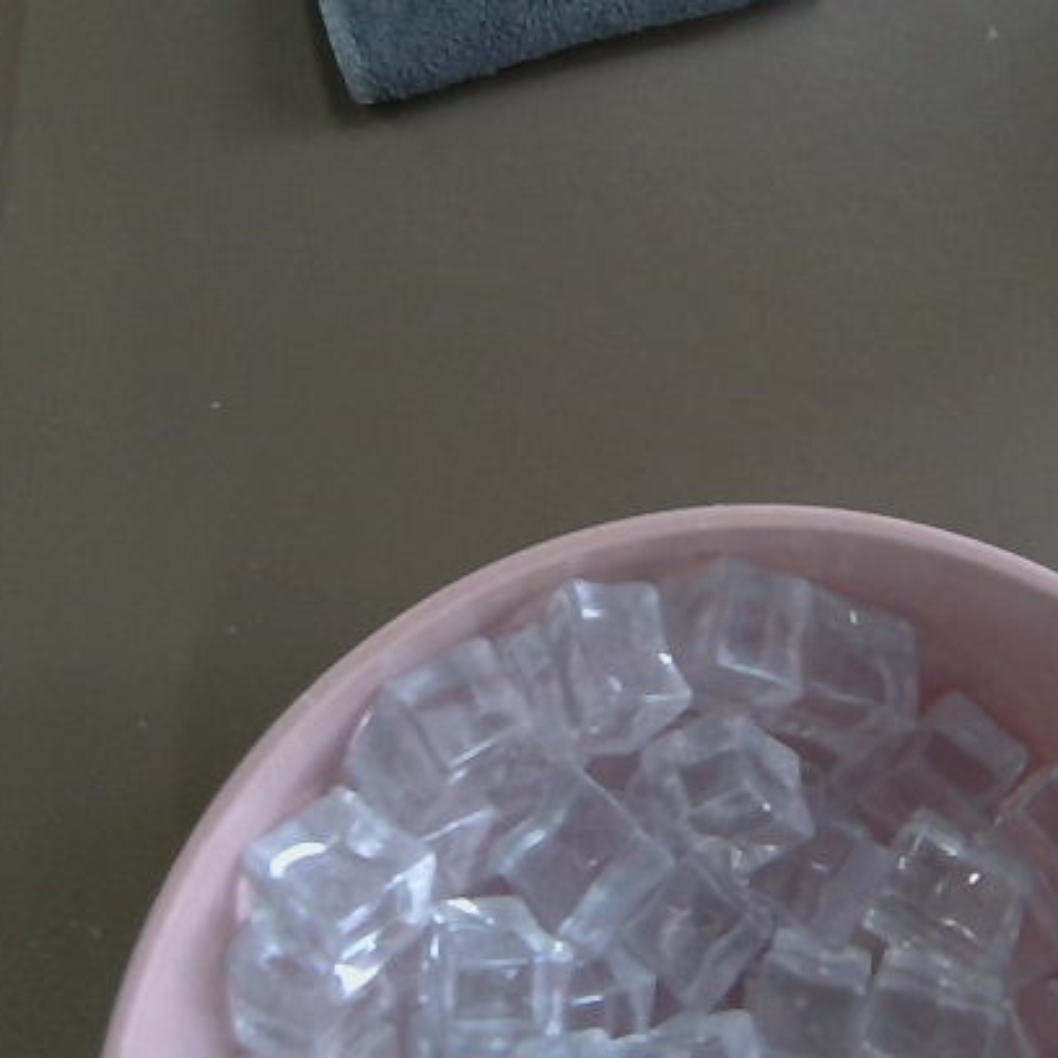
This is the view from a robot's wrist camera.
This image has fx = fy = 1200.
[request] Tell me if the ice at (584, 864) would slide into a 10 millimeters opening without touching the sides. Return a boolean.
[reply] false
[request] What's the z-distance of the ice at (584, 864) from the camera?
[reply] 224 millimeters
